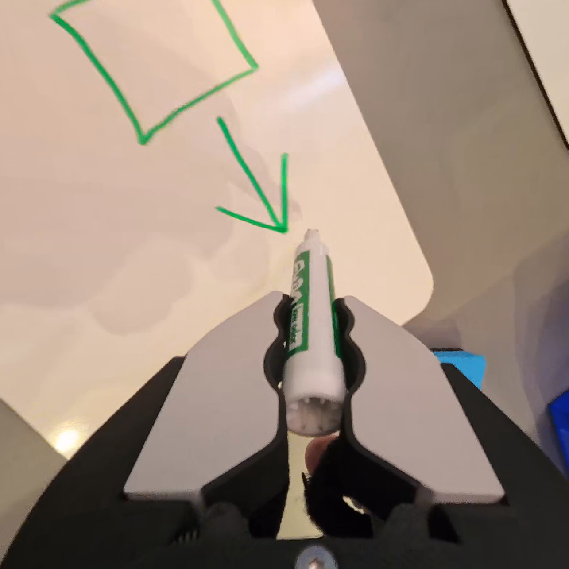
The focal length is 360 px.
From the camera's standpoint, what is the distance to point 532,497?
0.182ft

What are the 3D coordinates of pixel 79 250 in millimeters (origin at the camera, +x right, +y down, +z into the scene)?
(-94, -14, 179)

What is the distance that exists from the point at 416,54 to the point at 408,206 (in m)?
0.081

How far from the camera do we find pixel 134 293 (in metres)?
0.186

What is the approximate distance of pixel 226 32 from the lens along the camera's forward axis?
18.4 cm

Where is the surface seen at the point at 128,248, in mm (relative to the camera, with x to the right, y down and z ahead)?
(-74, -16, 184)

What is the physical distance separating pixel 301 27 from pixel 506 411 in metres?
0.285

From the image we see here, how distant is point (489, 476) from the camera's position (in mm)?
60

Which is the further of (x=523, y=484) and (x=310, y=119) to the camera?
(x=310, y=119)

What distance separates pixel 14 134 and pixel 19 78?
0.88 inches

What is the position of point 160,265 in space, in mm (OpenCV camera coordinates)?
(-61, -8, 188)

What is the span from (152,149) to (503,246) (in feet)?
0.722

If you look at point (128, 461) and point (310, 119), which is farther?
point (310, 119)

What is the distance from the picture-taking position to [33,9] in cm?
16.7

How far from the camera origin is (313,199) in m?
0.201

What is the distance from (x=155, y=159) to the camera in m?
0.182

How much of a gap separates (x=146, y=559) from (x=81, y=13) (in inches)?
8.03

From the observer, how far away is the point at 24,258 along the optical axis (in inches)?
6.88

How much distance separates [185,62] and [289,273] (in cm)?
10.9

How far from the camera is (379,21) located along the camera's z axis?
0.655 ft
